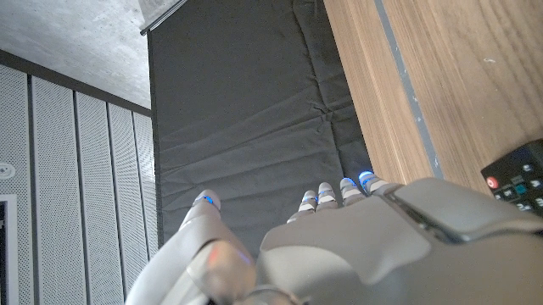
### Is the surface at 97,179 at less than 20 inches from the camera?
no

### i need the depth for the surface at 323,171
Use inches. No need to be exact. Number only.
24

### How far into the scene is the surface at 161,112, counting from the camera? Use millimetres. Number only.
901

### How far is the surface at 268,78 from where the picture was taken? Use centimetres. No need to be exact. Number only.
71

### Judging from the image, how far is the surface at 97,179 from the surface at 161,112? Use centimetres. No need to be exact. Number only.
81

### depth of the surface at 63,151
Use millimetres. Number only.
1128

